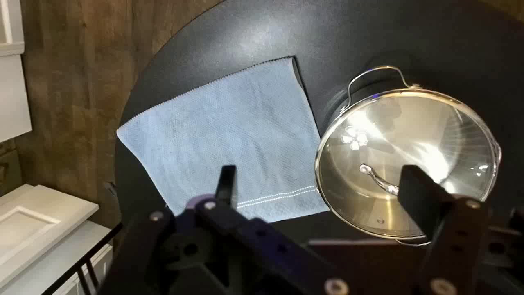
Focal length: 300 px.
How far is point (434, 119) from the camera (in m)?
0.52
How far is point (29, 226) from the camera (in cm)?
172.7
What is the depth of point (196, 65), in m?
0.58
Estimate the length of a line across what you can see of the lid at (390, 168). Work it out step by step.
Actual span ≈ 25.2 cm
Opposite edges: (328, 205), (479, 116)
Span in pixels = √((479 − 328)² + (205 − 116)²) = 175 px
